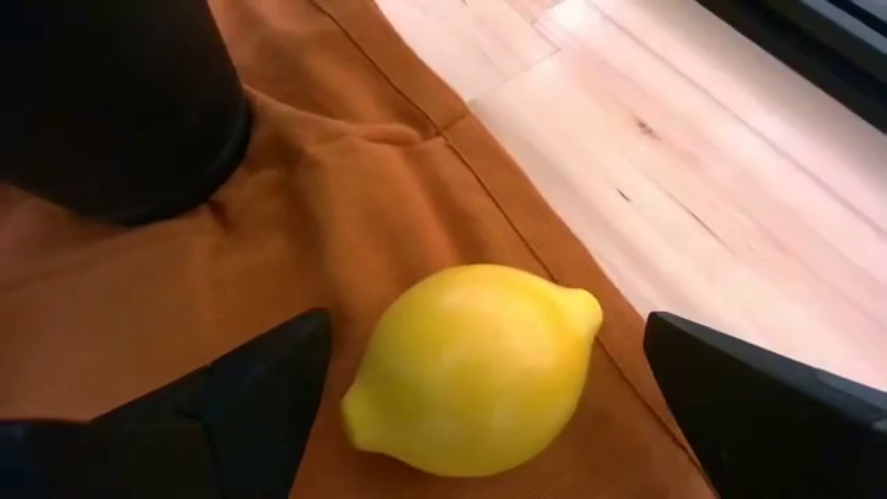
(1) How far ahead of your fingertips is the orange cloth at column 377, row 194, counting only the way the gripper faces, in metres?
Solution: 0.036
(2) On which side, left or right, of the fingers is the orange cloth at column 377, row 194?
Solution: left
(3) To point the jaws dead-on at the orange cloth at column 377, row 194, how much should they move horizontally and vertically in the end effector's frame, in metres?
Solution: 0.029 left / 0.025 up
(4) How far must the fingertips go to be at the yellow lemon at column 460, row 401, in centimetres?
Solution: 2.5
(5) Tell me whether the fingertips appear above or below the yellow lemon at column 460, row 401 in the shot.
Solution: above
